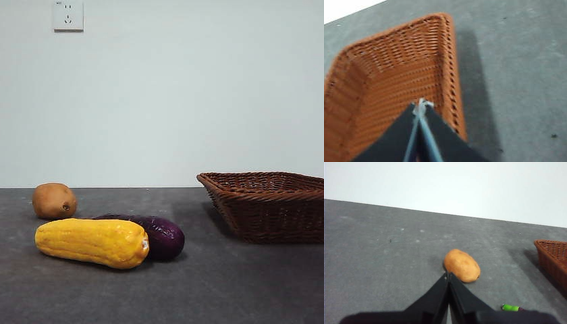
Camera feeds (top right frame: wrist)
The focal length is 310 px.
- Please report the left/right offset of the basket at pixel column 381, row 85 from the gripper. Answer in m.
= 0.06 to the left
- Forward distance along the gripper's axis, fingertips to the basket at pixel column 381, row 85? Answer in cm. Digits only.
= 31
